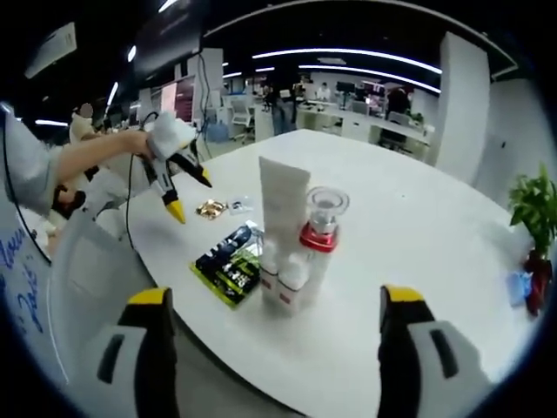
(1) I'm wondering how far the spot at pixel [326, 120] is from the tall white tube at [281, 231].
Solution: about 139.6 inches
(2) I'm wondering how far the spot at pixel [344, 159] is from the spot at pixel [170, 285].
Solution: about 28.2 inches
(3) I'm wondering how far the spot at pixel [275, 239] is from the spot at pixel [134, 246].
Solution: about 13.7 inches
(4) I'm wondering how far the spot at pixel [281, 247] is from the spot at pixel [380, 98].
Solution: about 190.4 inches
